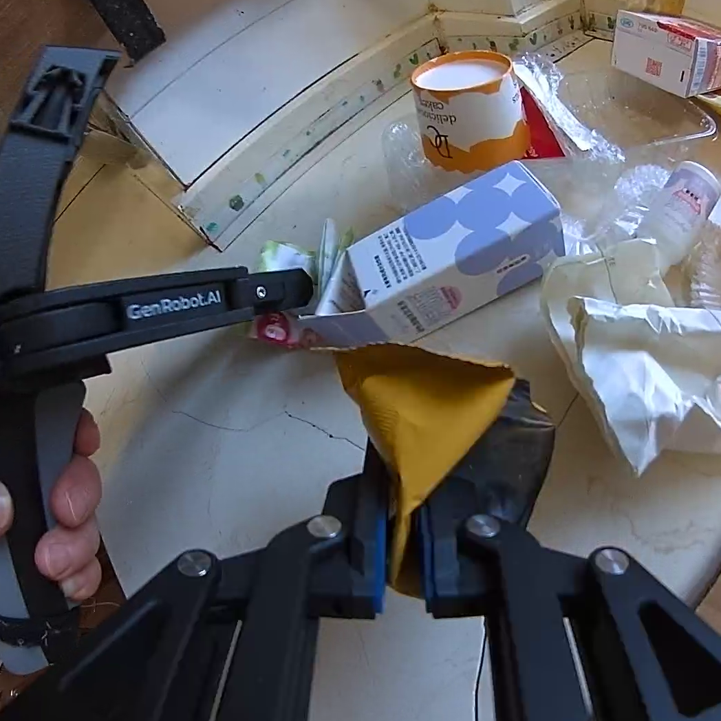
### Looking from the camera, should the label 'the small bottle at pixel (684, 197) is on the left of the upright orange cake cup' be rejected?
yes

### In a right-to-left scan of the image, is the small bottle at pixel (684, 197) met after or before the midpoint?
before

### In a depth map coloured red for near and blue for far, would the crumpled yellow wrapper be redder than the upright orange cake cup?
yes

